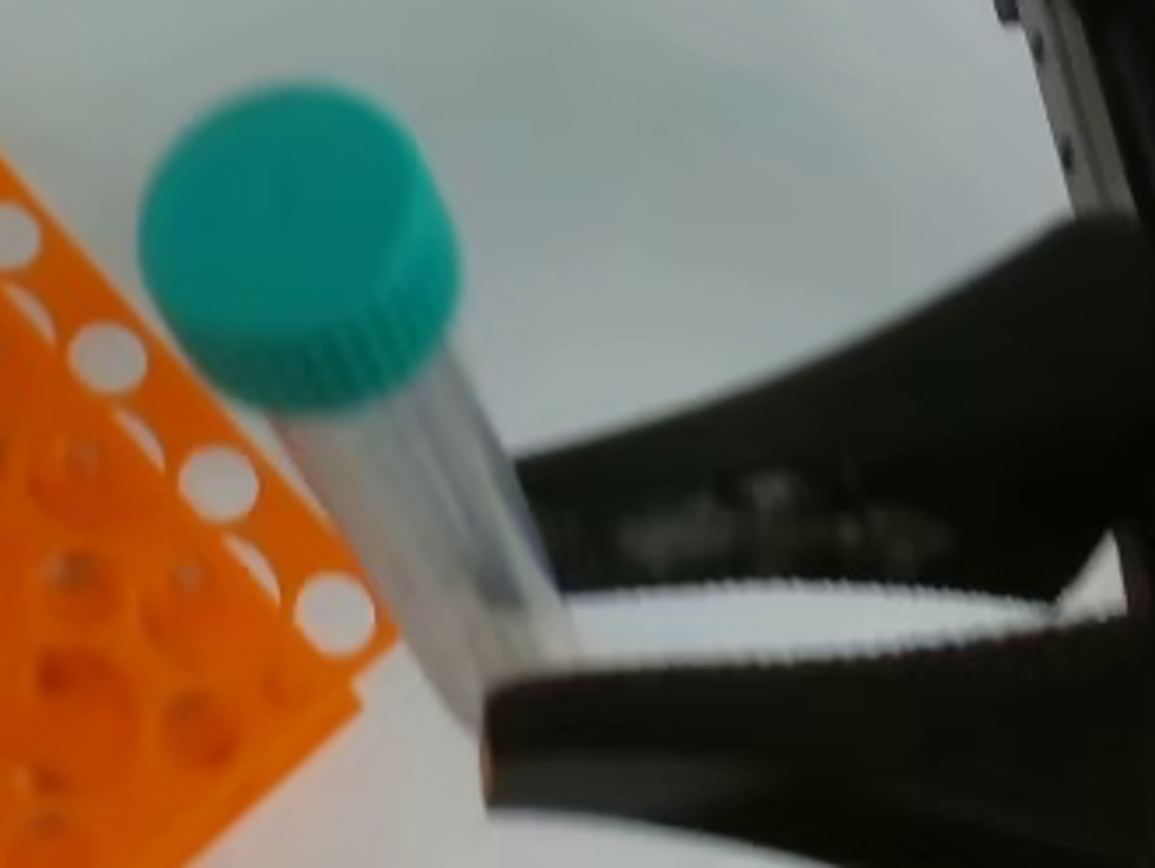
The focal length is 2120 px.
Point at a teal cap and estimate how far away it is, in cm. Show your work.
Location: (295, 250)
Edges: (227, 105), (373, 396)
Size in the image = sqrt((373 - 227)^2 + (396 - 105)^2) = 326 px
Real size: about 2.0 cm
Distance from the camera = focal length * real size / size in the image = 2120 * 2.0 / 326 = 13.0 cm
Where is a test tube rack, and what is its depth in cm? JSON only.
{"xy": [92, 617], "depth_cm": 41.3}
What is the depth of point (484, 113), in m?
0.529
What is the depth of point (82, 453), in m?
0.426
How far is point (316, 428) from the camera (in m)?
0.138
